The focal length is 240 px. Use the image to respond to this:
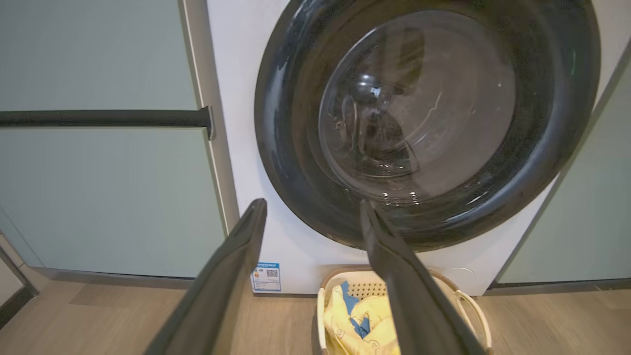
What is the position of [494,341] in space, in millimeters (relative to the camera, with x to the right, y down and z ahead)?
(420, 391, 541)

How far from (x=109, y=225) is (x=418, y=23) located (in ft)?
2.230

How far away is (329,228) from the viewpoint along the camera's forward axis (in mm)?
442

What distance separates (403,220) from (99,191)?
0.579 m

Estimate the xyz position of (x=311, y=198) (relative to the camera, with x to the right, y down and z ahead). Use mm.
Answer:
(-3, 45, 419)

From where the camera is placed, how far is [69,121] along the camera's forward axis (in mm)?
395

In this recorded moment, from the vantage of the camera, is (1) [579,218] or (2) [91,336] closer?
(1) [579,218]

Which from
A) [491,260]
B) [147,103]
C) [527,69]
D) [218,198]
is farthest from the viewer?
[491,260]

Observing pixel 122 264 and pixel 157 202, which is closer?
pixel 157 202

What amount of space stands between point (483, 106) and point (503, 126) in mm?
44

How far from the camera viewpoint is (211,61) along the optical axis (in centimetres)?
34.1

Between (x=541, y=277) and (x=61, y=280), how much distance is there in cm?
131.8

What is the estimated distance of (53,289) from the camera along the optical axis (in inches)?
25.89

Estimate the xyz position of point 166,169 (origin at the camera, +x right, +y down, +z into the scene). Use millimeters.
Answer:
(-263, -7, 431)

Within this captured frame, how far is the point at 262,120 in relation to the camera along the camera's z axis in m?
0.348

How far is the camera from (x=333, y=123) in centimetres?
39.2

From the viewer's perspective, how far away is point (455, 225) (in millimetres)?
429

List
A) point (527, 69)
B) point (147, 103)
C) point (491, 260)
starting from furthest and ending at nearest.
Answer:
point (491, 260) > point (147, 103) > point (527, 69)

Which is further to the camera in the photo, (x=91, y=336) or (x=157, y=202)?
(x=91, y=336)

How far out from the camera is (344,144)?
0.411 m

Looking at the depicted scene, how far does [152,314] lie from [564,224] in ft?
3.207

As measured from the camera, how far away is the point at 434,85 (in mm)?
362

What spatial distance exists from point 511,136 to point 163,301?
852mm
